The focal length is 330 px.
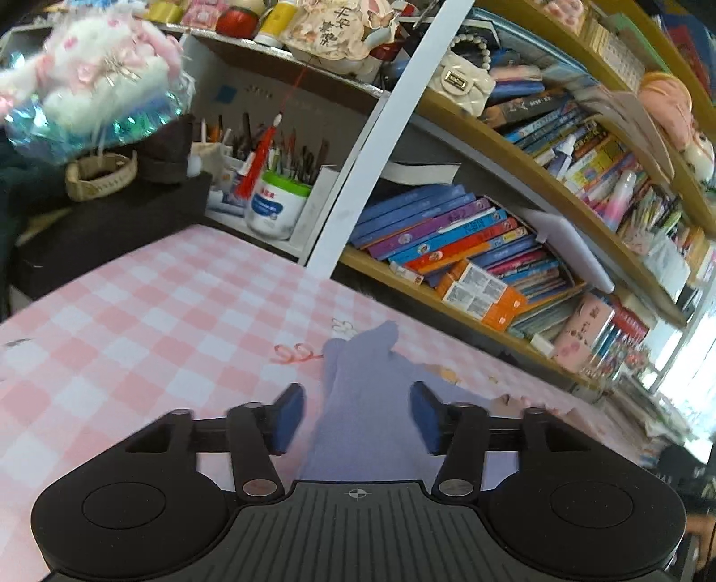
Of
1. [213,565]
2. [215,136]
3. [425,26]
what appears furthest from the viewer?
[215,136]

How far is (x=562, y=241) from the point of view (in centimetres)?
50.0

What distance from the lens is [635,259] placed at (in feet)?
1.700

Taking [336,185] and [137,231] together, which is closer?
[137,231]

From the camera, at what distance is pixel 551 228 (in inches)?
19.44

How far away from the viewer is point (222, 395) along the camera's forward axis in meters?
0.197

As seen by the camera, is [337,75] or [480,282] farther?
[480,282]

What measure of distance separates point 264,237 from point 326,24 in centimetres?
36.4

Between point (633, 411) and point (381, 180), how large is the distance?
0.715 meters

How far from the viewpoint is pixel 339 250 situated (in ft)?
1.583

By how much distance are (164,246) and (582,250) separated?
0.621m

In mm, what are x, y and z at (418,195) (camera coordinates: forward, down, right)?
(547, -194, 101)

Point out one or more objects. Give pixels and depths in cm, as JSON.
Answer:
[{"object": "pink checked table mat", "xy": [148, 340], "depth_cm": 20.1}, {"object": "dark box", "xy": [90, 242], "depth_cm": 23.1}, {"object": "pen pot", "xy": [278, 206], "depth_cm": 51.2}]

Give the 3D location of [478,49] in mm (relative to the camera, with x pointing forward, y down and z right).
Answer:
(404, -428, 197)

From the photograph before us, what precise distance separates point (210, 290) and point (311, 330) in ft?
0.361

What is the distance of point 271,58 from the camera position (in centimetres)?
44.1

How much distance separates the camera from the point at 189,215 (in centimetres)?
42.0

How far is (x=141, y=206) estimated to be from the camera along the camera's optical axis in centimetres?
29.6
